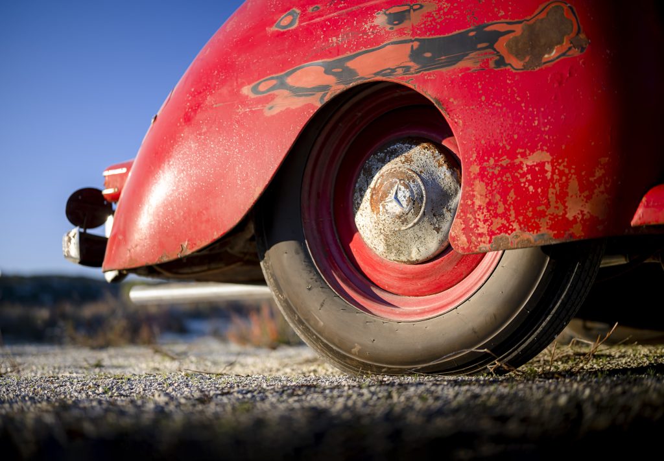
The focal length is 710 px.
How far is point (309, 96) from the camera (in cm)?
138.7
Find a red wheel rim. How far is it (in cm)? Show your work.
Pixel: (343, 232)
Opposite edges: (349, 102), (407, 319)
Apparent span = √((407 - 349)² + (319 - 102)²) = 225 px
Physical span ≈ 45.2 cm
Distance from the camera = focal length · physical span / apparent span = 710 · 45.2 / 225 = 142.6 cm
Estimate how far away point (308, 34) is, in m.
1.414
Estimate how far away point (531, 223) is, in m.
1.193
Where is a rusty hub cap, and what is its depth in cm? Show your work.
Pixel: (406, 200)
Opposite edges: (397, 262), (417, 138)
Apparent span = √((417 - 397)² + (262 - 138)²) = 126 px
Physical span ≈ 24.1 cm
Distance from the camera = focal length · physical span / apparent span = 710 · 24.1 / 126 = 135.8 cm
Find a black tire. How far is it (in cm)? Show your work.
Pixel: (422, 343)
Opposite edges: (260, 258), (563, 327)
Apparent span = √((563 - 260)² + (327 - 258)²) = 311 px
Physical span ≈ 56.2 cm
Distance from the camera = focal length · physical span / apparent span = 710 · 56.2 / 311 = 128.3 cm
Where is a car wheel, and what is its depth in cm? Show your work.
Pixel: (402, 248)
Opposite edges: (287, 161), (537, 352)
Apparent span = √((537 - 287)² + (352 - 161)²) = 315 px
Physical span ≈ 61.1 cm
Distance from the camera = focal length · physical span / apparent span = 710 · 61.1 / 315 = 137.7 cm
